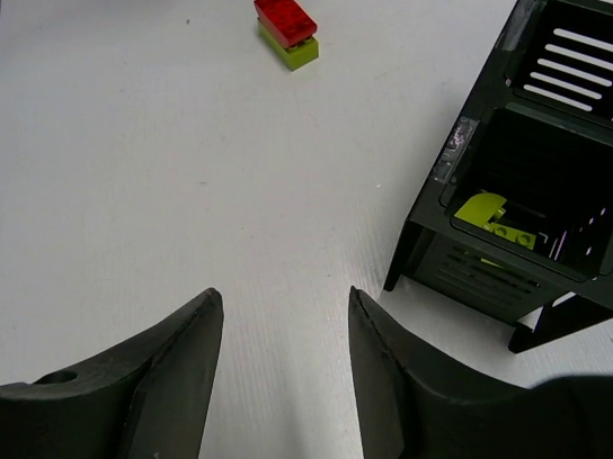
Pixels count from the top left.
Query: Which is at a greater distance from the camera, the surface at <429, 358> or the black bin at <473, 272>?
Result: The black bin at <473, 272>
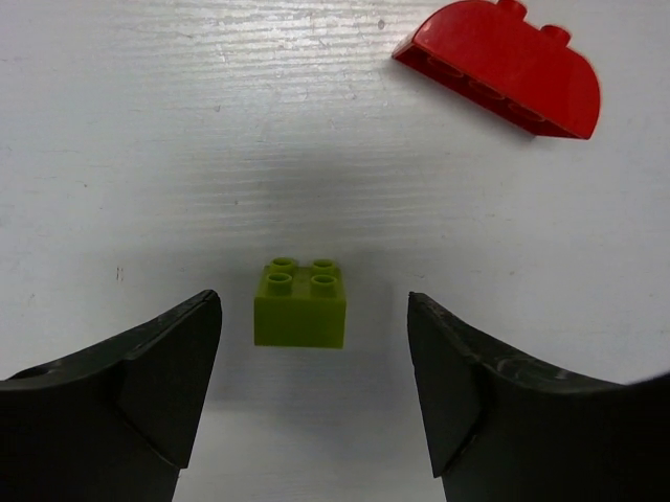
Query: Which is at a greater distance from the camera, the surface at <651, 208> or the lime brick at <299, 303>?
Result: The surface at <651, 208>
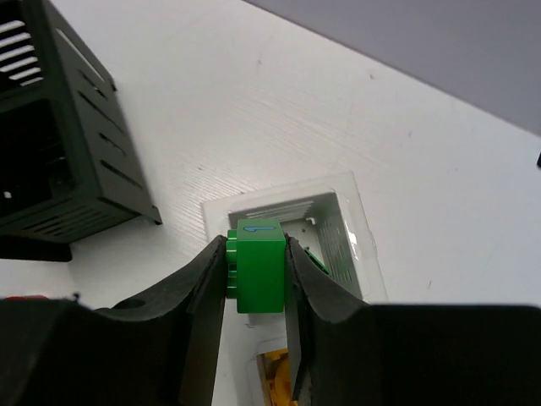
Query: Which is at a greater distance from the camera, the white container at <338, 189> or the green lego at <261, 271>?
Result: The white container
